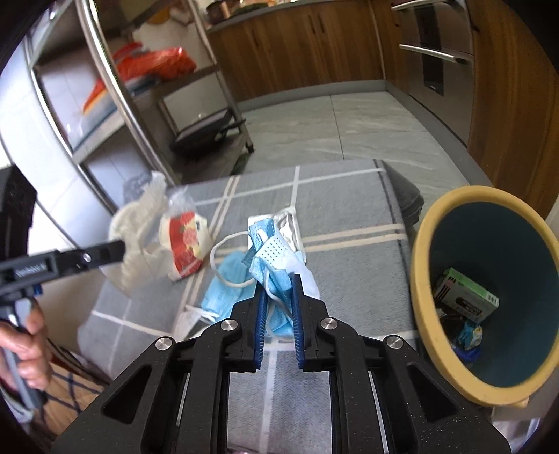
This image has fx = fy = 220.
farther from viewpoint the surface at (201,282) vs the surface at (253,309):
The surface at (201,282)
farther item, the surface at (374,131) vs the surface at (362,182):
The surface at (374,131)
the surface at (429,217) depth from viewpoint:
18.8 centimeters
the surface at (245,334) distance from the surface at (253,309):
1.6 centimeters
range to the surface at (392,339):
6.5 centimeters
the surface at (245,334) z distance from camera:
7.5 centimeters
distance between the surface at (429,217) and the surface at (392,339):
17.7 centimeters
